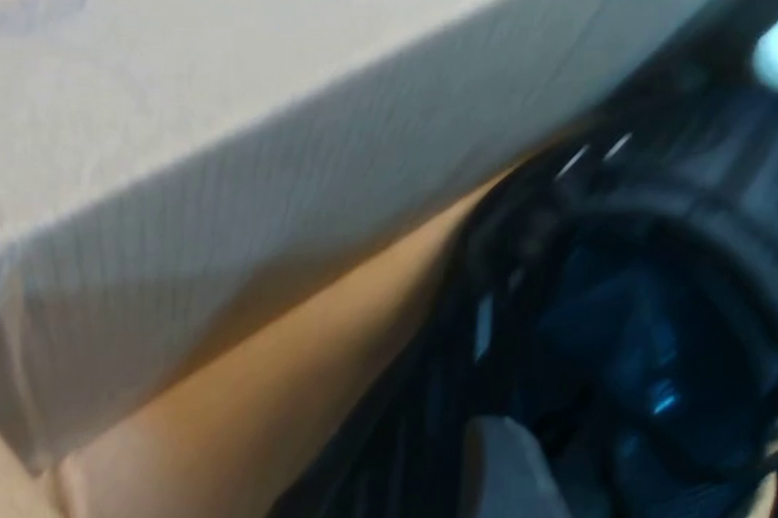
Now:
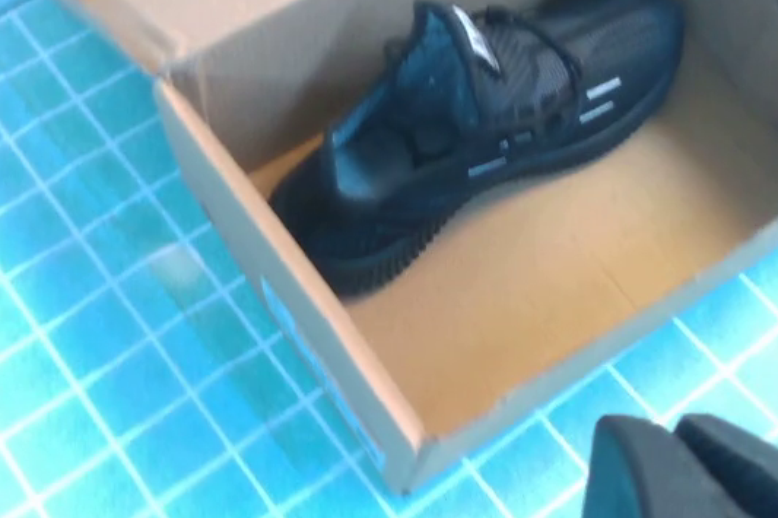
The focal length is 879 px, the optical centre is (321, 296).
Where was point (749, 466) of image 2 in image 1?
on the gripper
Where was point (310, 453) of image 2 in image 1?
out of view
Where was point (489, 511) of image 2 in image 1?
out of view
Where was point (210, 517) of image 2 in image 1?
out of view
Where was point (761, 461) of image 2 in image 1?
on the gripper
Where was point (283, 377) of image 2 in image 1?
out of view
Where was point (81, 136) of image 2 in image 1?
out of view
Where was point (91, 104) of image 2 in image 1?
out of view
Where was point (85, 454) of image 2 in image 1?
out of view
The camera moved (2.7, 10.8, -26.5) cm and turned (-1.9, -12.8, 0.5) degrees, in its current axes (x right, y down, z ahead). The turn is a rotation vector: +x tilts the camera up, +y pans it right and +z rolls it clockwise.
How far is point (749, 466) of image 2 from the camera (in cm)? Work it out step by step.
In image 1: it moves with the camera, so can't triangulate
Depth ≈ 9.4 cm
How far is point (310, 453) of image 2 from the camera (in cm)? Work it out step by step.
In image 1: out of view, so can't triangulate
Depth ≈ 47.1 cm
